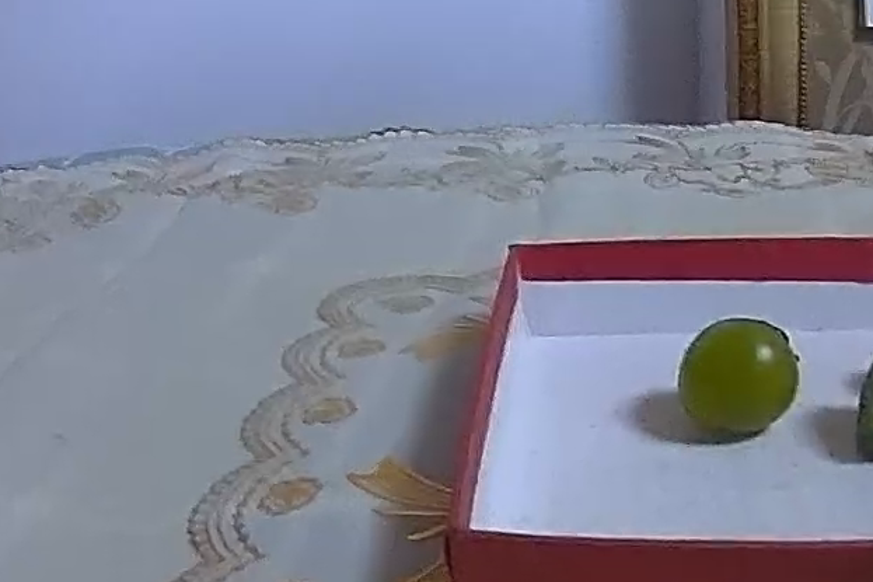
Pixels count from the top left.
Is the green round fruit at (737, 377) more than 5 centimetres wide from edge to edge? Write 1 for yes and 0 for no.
0

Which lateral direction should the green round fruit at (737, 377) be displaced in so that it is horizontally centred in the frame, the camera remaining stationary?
left

